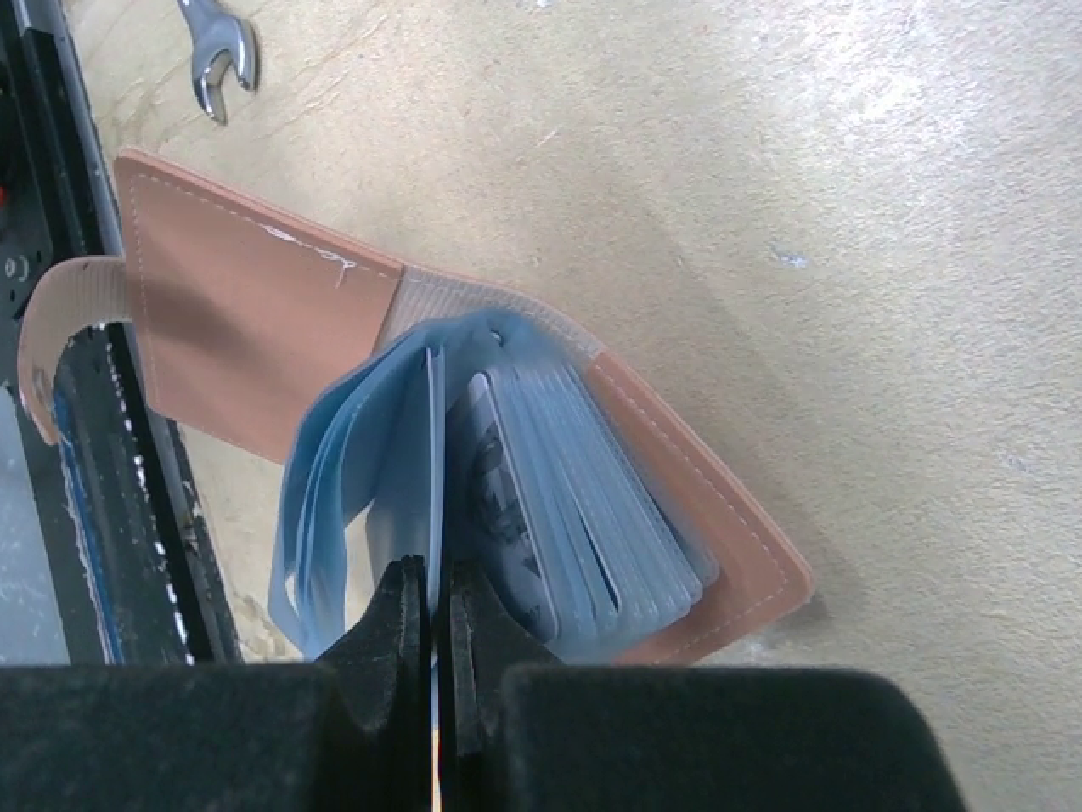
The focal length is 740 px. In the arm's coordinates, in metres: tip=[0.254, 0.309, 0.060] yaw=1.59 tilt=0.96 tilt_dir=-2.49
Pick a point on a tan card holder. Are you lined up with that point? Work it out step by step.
Tan card holder: pixel (262, 303)
Where the gripper would land, going straight down: (565, 505)
Error right in the image ≈ -0.037 m
Error up in the image ≈ 0.049 m
Image right, in the arm's axes = (cos(yaw), sin(yaw)) = (cos(1.59), sin(1.59)) = (-0.019, 1.000)
Image up, in the arm's axes = (-sin(yaw), cos(yaw)) = (-1.000, -0.019)
Move = error right × image right + error up × image up = -0.037 × (-0.019, 1.000) + 0.049 × (-1.000, -0.019) = (-0.048, -0.038) m
New position = tip + move = (0.254, 0.309) + (-0.048, -0.038) = (0.206, 0.271) m
Length of the move = √((-0.048)² + (-0.038)²) = 0.061 m
Lined up (within 0.02 m)? 0.061 ≥ 0.02, so no
